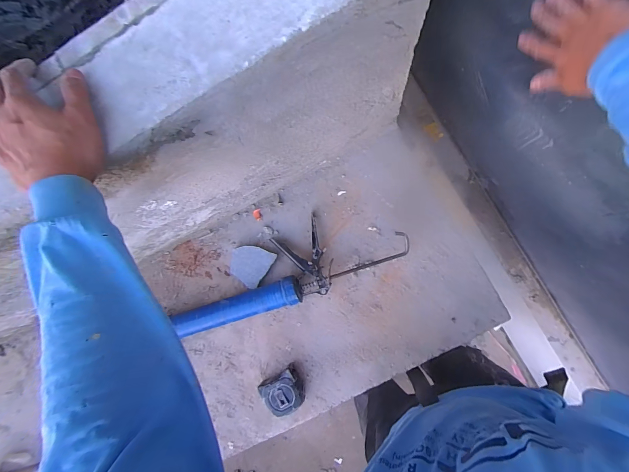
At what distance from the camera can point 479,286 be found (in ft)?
2.120

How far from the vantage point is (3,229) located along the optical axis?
1.149ft

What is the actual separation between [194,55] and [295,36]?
0.330ft

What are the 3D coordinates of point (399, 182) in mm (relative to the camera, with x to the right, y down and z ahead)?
(179, -114, 671)

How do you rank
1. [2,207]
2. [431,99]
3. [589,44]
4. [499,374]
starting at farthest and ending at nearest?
1. [431,99]
2. [499,374]
3. [589,44]
4. [2,207]

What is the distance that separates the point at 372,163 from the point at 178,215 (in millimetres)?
402

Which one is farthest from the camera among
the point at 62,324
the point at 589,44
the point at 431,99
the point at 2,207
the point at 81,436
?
the point at 431,99

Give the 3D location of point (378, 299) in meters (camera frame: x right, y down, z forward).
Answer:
(0.136, 0.134, 0.670)

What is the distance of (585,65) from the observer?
410mm

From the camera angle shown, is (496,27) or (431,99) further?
(431,99)

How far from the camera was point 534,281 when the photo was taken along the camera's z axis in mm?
962

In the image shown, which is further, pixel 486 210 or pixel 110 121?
pixel 486 210

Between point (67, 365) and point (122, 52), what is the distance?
0.296 meters

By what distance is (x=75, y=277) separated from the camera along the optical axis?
265mm

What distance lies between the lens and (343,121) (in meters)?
0.546

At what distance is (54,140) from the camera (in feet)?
0.964

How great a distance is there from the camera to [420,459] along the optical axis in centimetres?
30.5

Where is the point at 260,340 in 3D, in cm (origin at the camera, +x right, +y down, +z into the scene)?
(-11.8, 22.9, 69.7)

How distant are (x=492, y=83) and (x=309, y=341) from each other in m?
0.685

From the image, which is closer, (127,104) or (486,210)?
(127,104)

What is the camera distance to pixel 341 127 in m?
0.565

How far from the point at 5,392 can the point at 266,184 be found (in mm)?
802

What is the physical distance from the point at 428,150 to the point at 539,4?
22.03 inches
